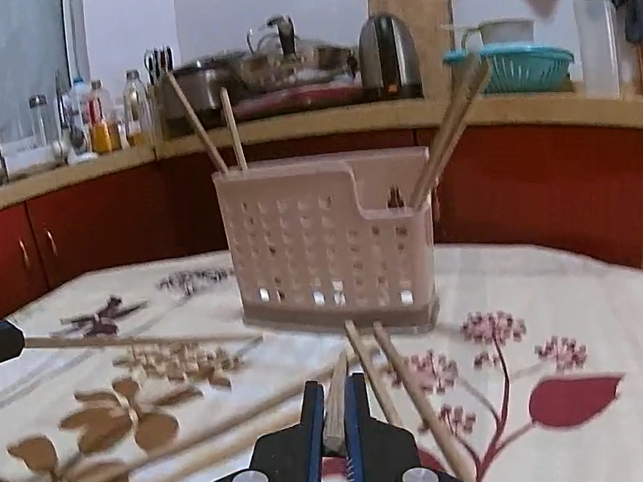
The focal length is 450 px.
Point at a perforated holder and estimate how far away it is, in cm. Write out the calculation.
Position in the image: (320, 251)
Edges: (319, 156), (332, 327)
Size in the image = √((332 − 319)² + (327 − 156)²) = 171 px
Actual size ≈ 14.4 cm
Depth = focal length × actual size / size in the image = 450 × 14.4 / 171 = 37.9 cm
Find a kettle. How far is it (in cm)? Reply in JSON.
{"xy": [390, 66], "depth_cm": 91.8}
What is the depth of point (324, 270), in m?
0.364
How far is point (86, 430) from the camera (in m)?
0.284
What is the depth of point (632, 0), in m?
0.668
